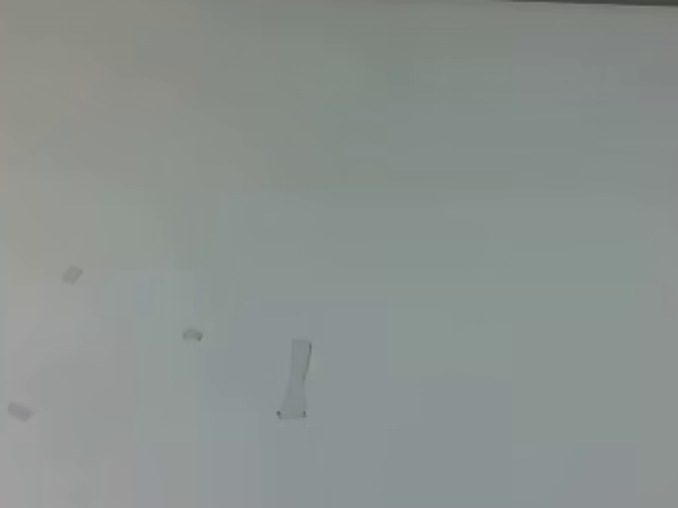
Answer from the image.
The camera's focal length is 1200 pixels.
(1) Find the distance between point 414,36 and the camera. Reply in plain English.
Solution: 680 mm or so.
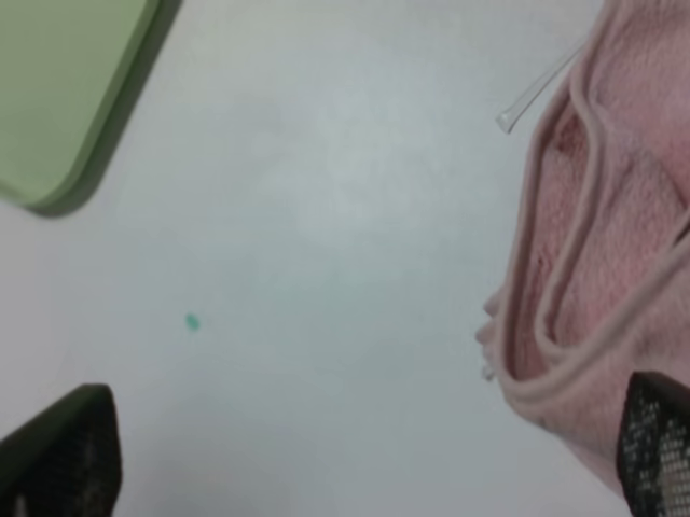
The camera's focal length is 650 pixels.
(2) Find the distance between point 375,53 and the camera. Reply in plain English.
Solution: 291 mm or so.
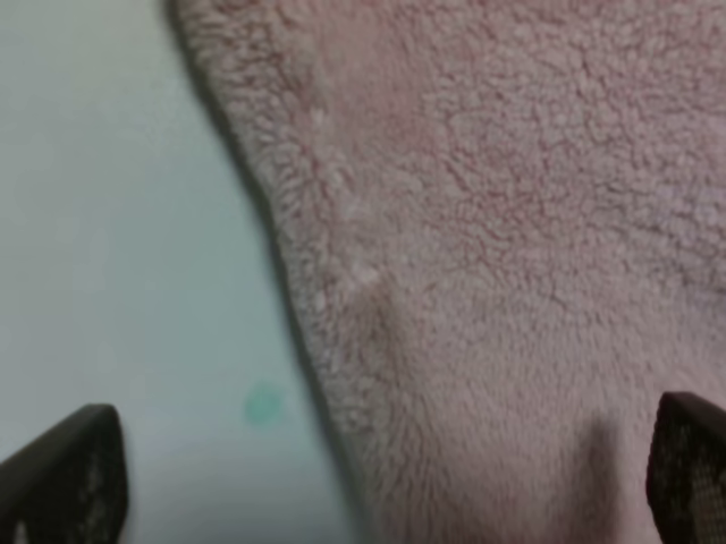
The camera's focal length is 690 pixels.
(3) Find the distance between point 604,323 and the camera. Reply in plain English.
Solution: 139 mm or so.
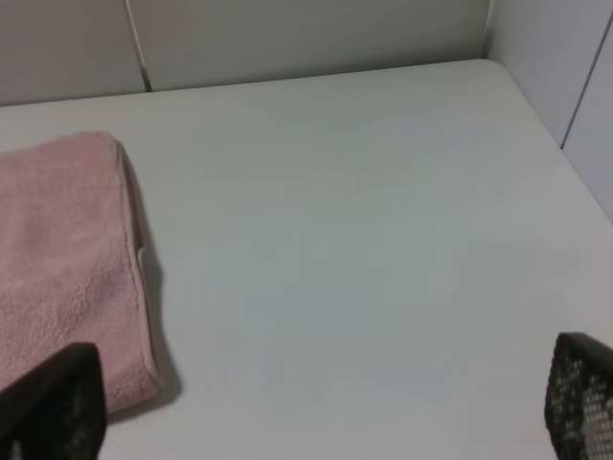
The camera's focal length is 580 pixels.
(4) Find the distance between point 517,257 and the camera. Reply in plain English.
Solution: 484 mm or so.
